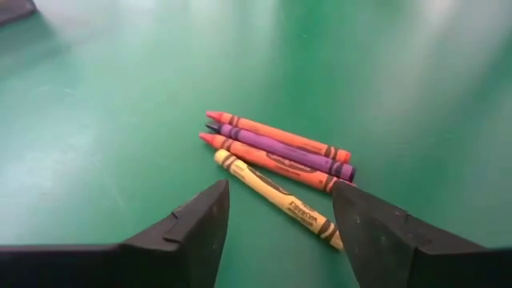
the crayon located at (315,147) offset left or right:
2 centimeters right
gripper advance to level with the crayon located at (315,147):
4 centimeters
